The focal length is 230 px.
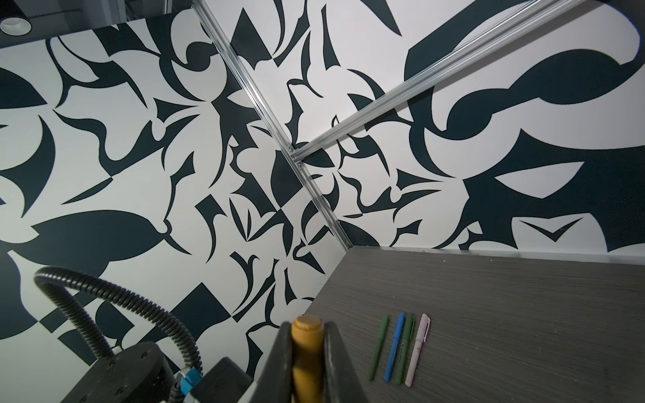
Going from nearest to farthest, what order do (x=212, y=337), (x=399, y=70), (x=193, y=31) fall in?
(x=399, y=70)
(x=212, y=337)
(x=193, y=31)

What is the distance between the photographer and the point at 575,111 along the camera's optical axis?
345 mm

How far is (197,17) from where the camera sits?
71.7 cm

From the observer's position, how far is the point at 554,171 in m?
0.399

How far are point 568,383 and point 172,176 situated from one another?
0.854 metres

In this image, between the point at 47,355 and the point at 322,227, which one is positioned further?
the point at 322,227

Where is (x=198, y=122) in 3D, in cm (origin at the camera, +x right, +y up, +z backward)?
(-33.1, 23.1, -68.4)

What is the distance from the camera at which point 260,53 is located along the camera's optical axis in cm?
67.7

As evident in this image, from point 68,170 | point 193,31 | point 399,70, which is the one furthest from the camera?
point 193,31

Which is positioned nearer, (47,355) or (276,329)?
(47,355)

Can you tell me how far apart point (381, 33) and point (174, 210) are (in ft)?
2.090

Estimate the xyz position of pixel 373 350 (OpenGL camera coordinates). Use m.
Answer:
(0.147, -0.308, -0.504)

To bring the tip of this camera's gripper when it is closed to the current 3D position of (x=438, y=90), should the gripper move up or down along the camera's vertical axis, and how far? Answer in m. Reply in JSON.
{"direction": "up", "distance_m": 0.259}

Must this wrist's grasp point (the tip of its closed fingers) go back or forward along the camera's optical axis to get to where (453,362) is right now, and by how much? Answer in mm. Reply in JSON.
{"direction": "forward", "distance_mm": 307}

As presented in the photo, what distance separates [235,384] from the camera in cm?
13.2

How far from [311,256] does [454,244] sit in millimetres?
465

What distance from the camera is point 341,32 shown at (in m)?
0.494

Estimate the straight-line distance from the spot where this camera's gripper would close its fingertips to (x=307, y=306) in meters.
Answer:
0.794

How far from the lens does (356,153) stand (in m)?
0.661

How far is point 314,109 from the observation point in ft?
2.170

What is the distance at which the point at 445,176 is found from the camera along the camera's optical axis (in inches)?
20.92

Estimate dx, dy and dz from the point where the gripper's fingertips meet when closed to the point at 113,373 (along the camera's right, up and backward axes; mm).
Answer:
(-147, -71, -78)

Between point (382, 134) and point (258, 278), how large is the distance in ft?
1.817

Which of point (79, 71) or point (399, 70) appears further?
point (79, 71)

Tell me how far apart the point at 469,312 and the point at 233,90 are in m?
0.859

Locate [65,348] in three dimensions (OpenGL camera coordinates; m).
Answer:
(-0.520, -0.291, -0.483)

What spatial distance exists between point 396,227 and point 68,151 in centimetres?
87.7
